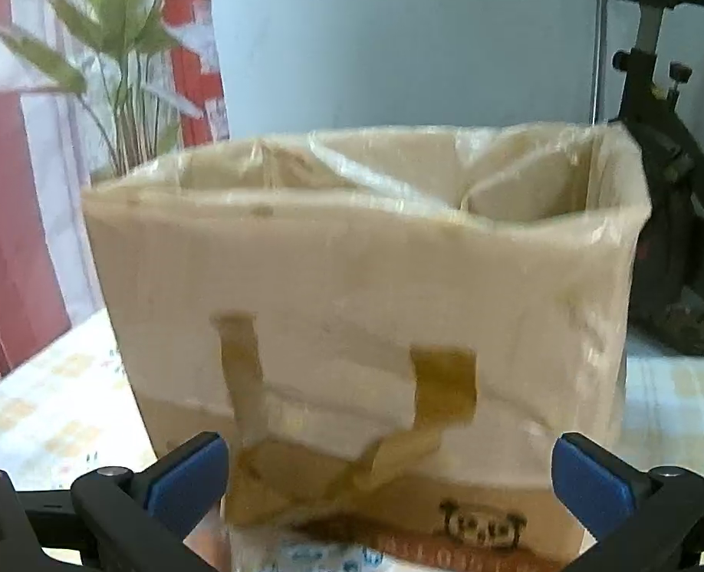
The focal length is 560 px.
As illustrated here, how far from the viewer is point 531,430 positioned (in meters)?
0.233

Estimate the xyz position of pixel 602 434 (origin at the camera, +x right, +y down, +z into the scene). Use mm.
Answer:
(107, 64, 224)

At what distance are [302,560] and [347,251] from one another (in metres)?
0.164

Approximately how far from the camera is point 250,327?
279mm

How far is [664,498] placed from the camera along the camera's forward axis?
0.075 meters

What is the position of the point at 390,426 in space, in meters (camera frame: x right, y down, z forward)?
(0.018, 0.066, 0.264)

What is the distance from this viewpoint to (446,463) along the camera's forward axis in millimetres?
257

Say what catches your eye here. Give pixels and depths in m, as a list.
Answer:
- taped cardboard box (378, 299): 0.238 m
- white-blue packet (317, 567): 0.271 m

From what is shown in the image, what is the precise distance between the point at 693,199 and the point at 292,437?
1174 millimetres

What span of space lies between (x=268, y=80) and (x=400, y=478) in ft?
3.537

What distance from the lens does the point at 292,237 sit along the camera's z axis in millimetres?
243

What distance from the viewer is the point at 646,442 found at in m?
0.374

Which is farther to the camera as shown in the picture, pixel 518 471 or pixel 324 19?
pixel 324 19

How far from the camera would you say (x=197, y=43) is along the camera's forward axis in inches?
32.81

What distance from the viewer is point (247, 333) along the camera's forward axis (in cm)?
28.1

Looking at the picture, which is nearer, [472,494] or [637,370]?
[472,494]

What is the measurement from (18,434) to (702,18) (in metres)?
1.606

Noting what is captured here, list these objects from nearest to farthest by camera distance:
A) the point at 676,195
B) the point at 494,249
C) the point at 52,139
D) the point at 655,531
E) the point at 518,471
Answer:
the point at 655,531
the point at 494,249
the point at 518,471
the point at 52,139
the point at 676,195
